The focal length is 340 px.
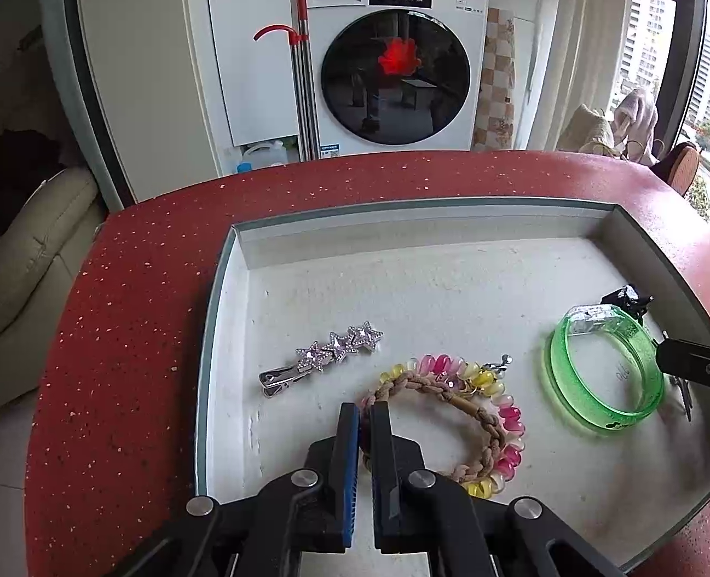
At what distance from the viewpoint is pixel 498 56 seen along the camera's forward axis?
94.8 cm

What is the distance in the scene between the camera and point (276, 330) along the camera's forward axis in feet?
0.581

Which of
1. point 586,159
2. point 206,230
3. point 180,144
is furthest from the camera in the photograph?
point 180,144

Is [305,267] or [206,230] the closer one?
[305,267]

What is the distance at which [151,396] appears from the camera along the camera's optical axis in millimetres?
154

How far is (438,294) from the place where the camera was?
188 mm

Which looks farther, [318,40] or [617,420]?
[318,40]

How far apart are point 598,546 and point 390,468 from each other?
0.117 m

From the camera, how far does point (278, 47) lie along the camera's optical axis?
2.708 ft

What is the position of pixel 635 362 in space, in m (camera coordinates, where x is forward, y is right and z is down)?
(0.146, 0.166, 0.038)

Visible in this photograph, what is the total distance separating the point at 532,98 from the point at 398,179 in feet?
4.215

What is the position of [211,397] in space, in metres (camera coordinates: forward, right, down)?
(0.120, -0.058, 0.042)

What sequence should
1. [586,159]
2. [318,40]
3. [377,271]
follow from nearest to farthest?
[377,271] → [586,159] → [318,40]

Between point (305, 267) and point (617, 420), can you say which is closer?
point (617, 420)

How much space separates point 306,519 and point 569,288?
20.4cm

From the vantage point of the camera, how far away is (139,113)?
60.8cm

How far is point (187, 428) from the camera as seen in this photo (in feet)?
0.465

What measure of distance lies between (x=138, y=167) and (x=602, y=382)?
0.971m

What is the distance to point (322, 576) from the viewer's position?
0.306ft

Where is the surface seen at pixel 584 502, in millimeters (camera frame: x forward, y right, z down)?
(101, 102, 92)

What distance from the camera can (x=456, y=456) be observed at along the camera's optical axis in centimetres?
12.4

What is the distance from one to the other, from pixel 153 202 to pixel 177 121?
0.526 metres

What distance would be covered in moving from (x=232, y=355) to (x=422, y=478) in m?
0.112
